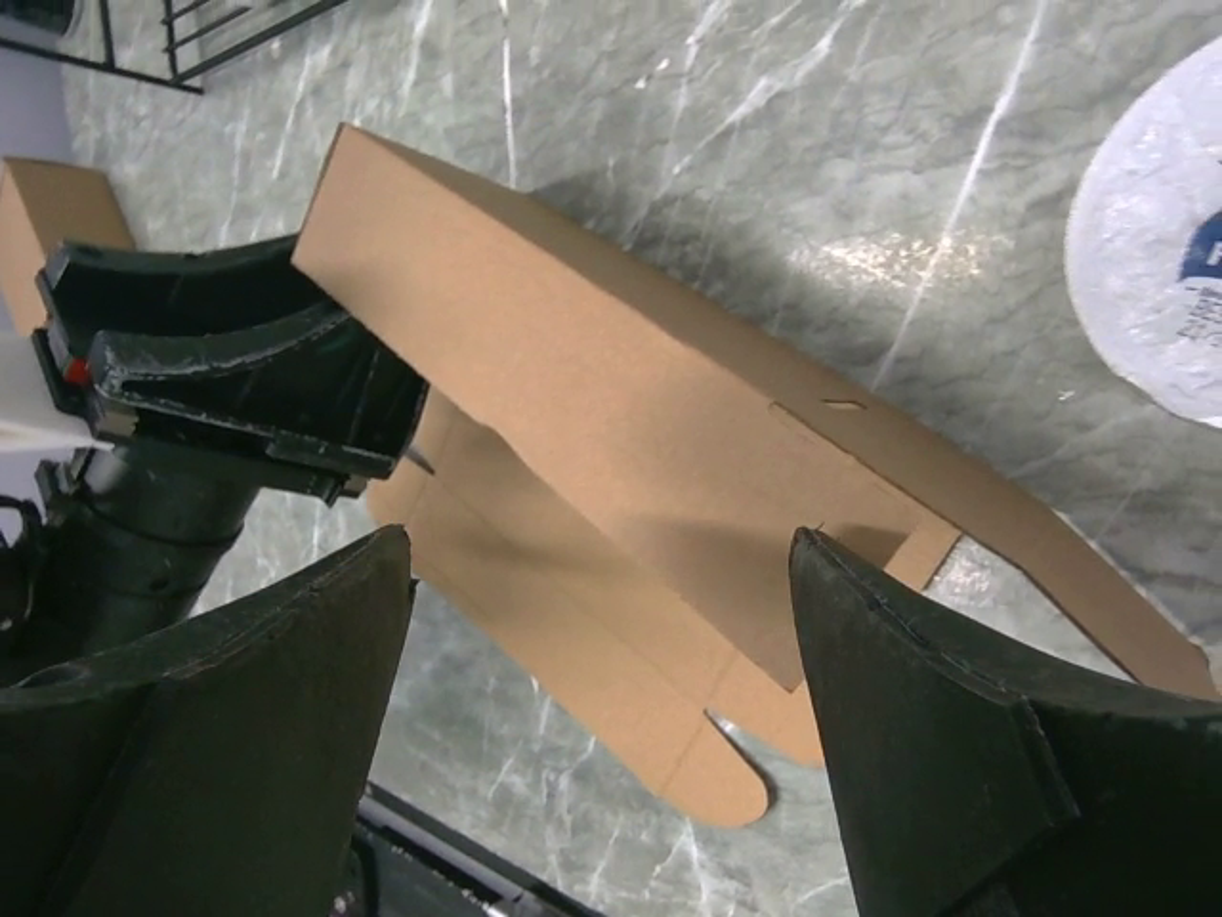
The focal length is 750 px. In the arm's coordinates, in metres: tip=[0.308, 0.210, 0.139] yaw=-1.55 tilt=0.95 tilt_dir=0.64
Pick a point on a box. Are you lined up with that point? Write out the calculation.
Box: at (646, 447)
Spot straight below the gripper: (699, 514)
Error right in the picture ≈ -0.016 m
Error up in the picture ≈ 0.014 m
Picture right, in the arm's axes = (cos(yaw), sin(yaw)) = (cos(-1.55), sin(-1.55)) = (0.021, -1.000)
Picture up, in the arm's axes = (-sin(yaw), cos(yaw)) = (1.000, 0.021)
Move = error right × picture right + error up × picture up = -0.016 × (0.021, -1.000) + 0.014 × (1.000, 0.021) = (0.014, 0.016) m
Goal = tip + move = (0.308, 0.210) + (0.014, 0.016) = (0.322, 0.226) m
Length of the move = √(0.014² + 0.016²) = 0.021 m
Lined up (within 0.02 m)? 0.021 ≥ 0.02, so no
